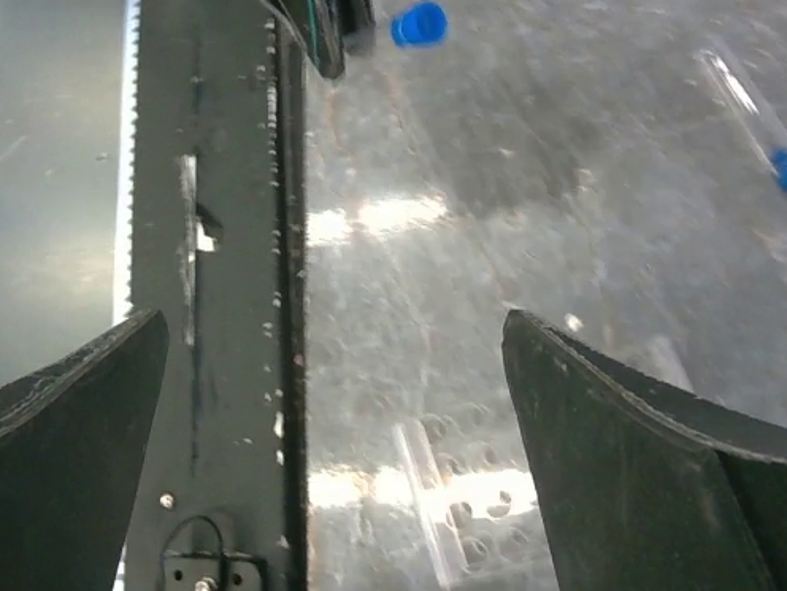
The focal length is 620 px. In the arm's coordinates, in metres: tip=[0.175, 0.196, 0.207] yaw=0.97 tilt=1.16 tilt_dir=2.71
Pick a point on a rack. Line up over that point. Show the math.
Rack: pixel (472, 506)
Where the gripper would land: (472, 372)
Gap right in the picture ≈ -0.004 m
Gap up in the picture ≈ -0.066 m
Picture right, in the arm's axes = (cos(yaw), sin(yaw)) = (cos(0.97), sin(0.97)) = (0.565, 0.825)
Picture up, in the arm's axes = (-sin(yaw), cos(yaw)) = (-0.825, 0.565)
Move = gap right · picture right + gap up · picture up = -0.004 · (0.565, 0.825) + (-0.066) · (-0.825, 0.565) = (0.052, -0.041) m
New position = tip + move = (0.175, 0.196) + (0.052, -0.041) = (0.227, 0.155) m
Length of the move = √(0.052² + (-0.041)²) = 0.066 m
Lined up to begin with (within 0.02 m)? 0.066 ≥ 0.02, so no
